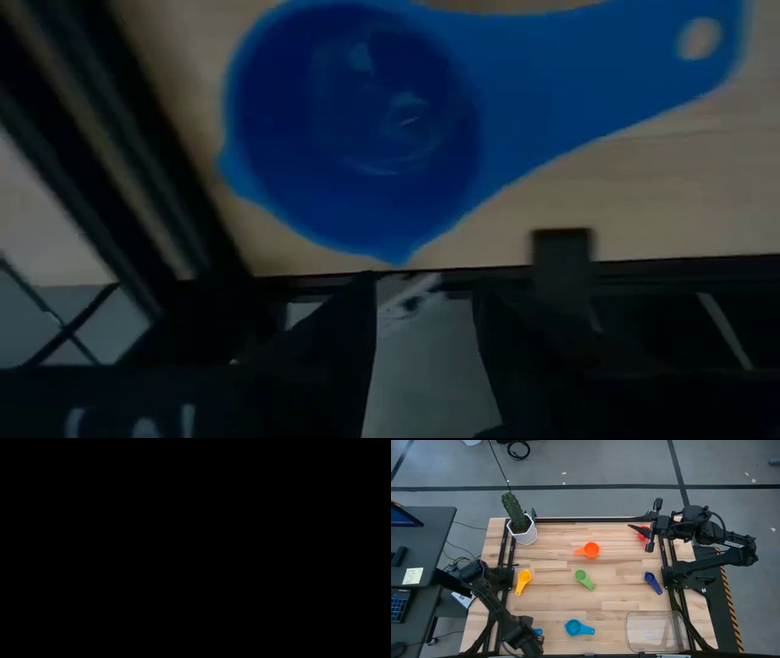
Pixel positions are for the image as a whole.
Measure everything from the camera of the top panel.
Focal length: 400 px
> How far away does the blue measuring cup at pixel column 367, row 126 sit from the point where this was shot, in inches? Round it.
Approximately 6 in.
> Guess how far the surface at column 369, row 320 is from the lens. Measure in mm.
About 92 mm from the camera.
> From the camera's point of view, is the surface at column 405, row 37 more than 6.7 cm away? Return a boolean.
true
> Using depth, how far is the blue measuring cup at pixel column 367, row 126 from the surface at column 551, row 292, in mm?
Roughly 116 mm.
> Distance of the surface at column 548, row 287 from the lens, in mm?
Its depth is about 189 mm.
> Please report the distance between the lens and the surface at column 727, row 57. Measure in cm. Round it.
Depth: 13 cm.
